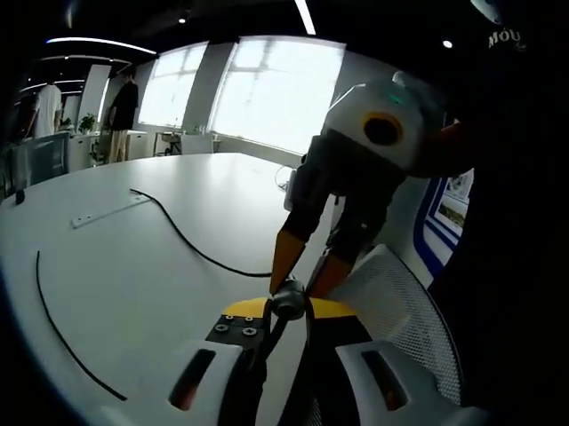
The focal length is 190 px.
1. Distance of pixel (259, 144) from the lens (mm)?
2475 mm.
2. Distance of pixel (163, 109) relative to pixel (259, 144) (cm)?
246.2 cm.
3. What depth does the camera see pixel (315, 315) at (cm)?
8.9 cm.
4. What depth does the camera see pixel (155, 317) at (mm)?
197 mm.
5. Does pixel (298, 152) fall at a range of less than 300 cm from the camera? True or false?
True.
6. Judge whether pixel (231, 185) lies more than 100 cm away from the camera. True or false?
False.
